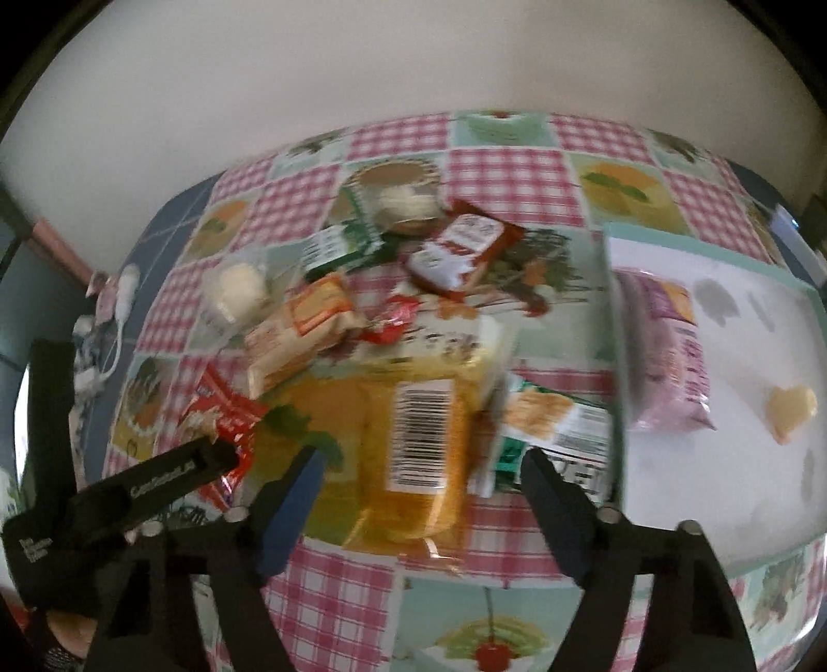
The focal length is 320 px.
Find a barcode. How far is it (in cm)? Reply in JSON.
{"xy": [423, 405], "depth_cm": 13.7}
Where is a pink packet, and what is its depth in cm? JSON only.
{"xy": [670, 376], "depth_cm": 12.5}
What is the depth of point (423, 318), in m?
0.192
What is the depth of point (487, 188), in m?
0.256
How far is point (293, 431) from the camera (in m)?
0.197
